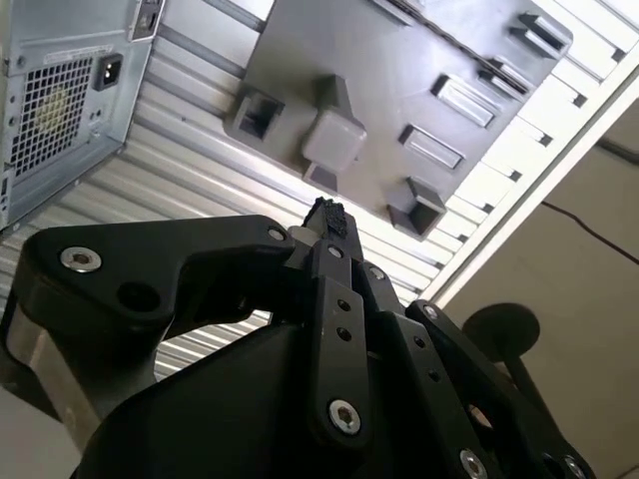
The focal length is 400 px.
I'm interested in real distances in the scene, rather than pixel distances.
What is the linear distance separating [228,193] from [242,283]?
0.295 metres

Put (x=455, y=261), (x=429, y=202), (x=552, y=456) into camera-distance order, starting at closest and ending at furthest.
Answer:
(x=552, y=456) < (x=429, y=202) < (x=455, y=261)

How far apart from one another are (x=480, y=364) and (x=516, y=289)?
5.044ft

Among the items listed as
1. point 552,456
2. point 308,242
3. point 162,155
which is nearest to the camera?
point 552,456

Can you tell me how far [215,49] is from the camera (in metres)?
0.317

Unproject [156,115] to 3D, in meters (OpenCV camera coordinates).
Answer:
(-0.142, -0.109, 0.345)

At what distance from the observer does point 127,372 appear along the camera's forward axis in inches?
2.64

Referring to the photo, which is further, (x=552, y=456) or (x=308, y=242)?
(x=308, y=242)

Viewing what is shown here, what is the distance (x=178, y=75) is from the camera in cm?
32.8

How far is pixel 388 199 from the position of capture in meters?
0.379

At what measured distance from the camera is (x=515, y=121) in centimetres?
34.5

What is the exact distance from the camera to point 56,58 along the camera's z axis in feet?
0.641

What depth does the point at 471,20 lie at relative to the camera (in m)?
0.298

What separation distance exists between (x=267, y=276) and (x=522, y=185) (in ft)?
1.152

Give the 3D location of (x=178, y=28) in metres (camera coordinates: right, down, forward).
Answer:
(-0.111, -0.166, 0.309)

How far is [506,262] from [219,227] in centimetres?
147.3

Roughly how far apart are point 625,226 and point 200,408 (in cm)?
163.8

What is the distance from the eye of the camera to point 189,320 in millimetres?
93

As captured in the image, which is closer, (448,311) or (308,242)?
(308,242)

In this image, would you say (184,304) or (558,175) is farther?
(558,175)

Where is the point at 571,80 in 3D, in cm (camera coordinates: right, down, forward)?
(21.2, -13.3, 32.7)

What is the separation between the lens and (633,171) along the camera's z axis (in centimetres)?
120.8

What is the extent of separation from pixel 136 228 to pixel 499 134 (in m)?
0.339
